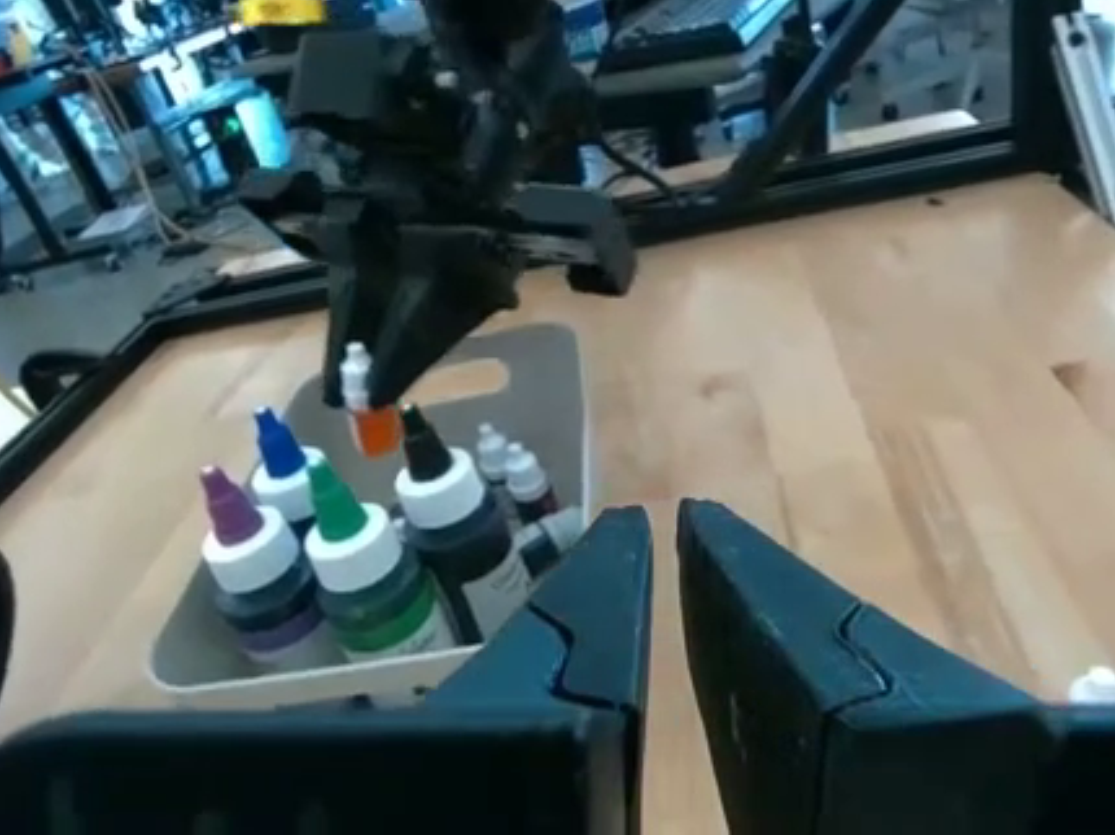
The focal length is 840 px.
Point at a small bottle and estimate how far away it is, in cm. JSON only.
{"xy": [377, 431], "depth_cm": 34.6}
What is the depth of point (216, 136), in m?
4.63
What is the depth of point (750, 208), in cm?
65.6
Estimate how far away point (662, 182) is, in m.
0.68
